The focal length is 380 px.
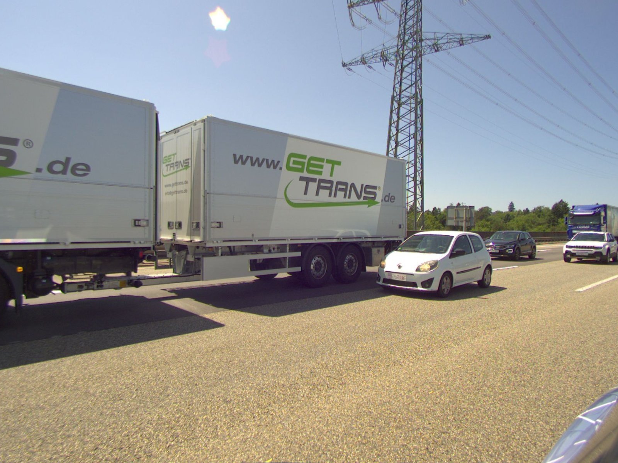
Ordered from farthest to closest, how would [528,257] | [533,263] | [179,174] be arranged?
[528,257] > [533,263] > [179,174]

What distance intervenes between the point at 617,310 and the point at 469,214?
2948cm

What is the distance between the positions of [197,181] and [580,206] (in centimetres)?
3928

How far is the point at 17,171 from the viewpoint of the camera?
17.2 ft

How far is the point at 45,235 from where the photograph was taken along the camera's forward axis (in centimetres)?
564

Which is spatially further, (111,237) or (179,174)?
(179,174)

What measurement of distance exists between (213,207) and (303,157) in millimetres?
2842

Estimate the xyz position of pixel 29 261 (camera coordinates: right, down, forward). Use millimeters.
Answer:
(-4522, 473, 5922)

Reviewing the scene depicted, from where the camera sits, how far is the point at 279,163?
8735 mm

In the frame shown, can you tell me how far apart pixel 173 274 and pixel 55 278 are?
2250mm

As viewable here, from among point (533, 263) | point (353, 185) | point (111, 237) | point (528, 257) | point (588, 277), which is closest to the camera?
point (111, 237)

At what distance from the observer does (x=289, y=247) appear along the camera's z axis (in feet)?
32.2

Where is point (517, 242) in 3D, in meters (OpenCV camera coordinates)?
(10.50, 0.53, 20.20)

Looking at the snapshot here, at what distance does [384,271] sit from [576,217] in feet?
118

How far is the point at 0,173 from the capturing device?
16.7 ft

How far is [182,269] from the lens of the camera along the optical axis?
8337mm

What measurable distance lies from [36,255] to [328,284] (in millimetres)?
6663

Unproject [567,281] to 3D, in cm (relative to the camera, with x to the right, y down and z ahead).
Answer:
(774, 143, 1213)

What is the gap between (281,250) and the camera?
33.2ft

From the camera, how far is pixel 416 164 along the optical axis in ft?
229

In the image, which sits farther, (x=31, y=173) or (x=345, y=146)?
(x=345, y=146)

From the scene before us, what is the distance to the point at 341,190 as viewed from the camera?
1025cm

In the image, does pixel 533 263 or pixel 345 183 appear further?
pixel 533 263
